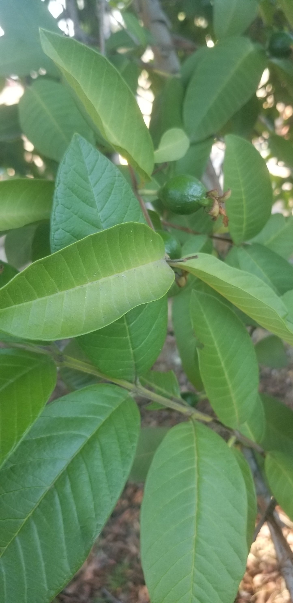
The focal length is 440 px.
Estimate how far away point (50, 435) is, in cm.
20.2
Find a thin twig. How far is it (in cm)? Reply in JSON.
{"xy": [154, 397], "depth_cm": 23.5}
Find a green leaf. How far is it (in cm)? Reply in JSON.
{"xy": [103, 98], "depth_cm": 20.5}
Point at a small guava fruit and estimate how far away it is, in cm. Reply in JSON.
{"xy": [183, 195], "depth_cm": 23.6}
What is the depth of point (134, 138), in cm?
22.0
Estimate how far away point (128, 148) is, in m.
0.21
